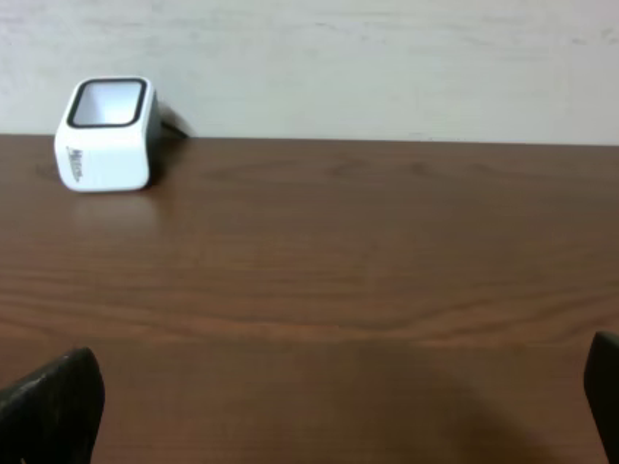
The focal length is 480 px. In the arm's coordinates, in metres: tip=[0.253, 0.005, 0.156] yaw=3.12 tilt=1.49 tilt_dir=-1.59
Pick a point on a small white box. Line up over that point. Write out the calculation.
Small white box: pixel (107, 139)
Where the gripper would land: below the image
Error right in the image ≈ -0.221 m
Error up in the image ≈ 0.361 m
Image right, in the arm's axes = (cos(yaw), sin(yaw)) = (cos(3.12), sin(3.12)) = (-1.000, 0.022)
Image up, in the arm's axes = (-sin(yaw), cos(yaw)) = (-0.022, -1.000)
Move = error right × image right + error up × image up = -0.221 × (-1.000, 0.022) + 0.361 × (-0.022, -1.000) = (0.213, -0.366) m
Target = tip + move = (0.253, 0.005) + (0.213, -0.366) = (0.466, -0.361) m
Length of the move = √(0.213² + (-0.366)²) = 0.423 m
Lined up to begin with (within 0.02 m)? 0.423 ≥ 0.02, so no
